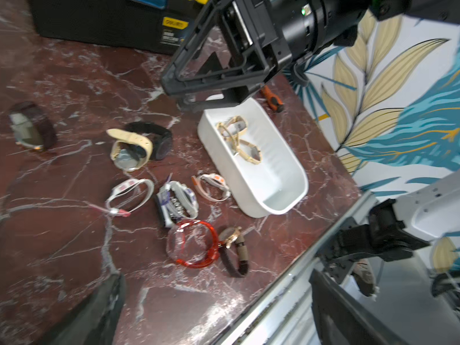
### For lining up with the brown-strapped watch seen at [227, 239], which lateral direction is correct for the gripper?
right

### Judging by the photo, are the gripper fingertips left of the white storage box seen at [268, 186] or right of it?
left

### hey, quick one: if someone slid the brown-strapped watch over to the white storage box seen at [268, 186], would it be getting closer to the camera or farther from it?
farther

